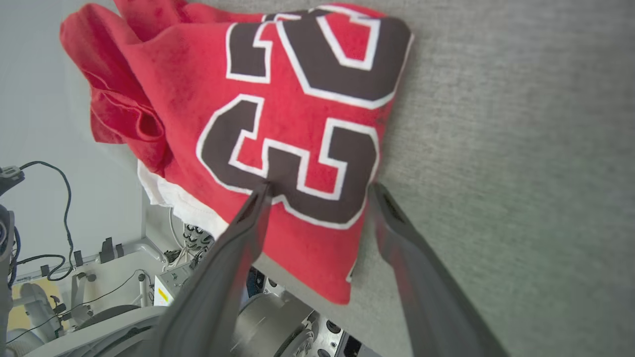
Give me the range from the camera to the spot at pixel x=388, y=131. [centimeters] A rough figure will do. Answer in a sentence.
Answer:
That's 11 centimeters.
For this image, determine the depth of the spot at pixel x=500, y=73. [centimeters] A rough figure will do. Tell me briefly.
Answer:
8 centimeters from the camera.
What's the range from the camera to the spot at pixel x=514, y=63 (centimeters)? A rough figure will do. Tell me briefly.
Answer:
Looks like 8 centimeters.
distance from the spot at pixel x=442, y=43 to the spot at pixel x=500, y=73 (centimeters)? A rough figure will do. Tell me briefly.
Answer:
About 2 centimeters, straight-line.
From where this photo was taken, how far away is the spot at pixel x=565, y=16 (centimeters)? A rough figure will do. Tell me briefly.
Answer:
Depth: 7 centimeters.
